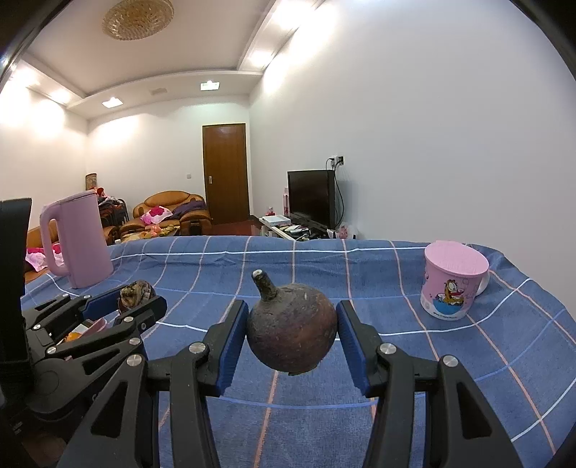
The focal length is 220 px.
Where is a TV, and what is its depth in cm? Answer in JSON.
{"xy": [311, 196], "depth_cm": 179.1}
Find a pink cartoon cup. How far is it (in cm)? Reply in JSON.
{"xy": [454, 281], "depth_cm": 21.9}
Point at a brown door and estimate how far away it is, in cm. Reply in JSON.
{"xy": [225, 173], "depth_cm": 414.6}
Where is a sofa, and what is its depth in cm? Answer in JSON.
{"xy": [171, 205], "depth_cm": 343.8}
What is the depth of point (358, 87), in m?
1.176
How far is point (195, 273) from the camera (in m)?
0.389
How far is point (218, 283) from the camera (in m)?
0.367
